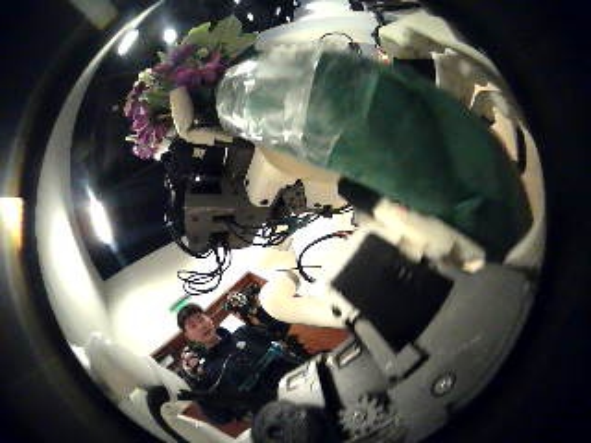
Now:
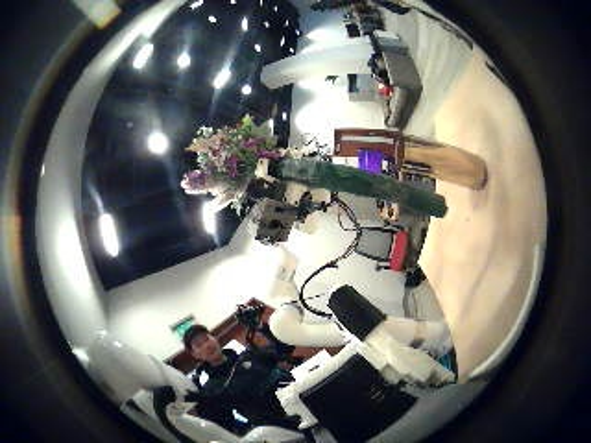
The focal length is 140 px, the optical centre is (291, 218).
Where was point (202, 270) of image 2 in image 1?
hidden
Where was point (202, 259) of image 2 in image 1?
hidden
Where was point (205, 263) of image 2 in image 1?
hidden
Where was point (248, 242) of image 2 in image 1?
hidden
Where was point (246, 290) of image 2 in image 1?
[240, 264]
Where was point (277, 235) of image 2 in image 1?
moved
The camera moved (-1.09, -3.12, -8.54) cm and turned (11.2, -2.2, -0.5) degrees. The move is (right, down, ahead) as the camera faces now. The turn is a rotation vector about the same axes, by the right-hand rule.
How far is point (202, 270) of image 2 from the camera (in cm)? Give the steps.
Same point in image 1: hidden, so can't triangulate
Depth by eye ≈ 184.5 cm
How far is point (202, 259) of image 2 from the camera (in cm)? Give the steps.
Same point in image 1: hidden, so can't triangulate
Depth by eye ≈ 209.5 cm
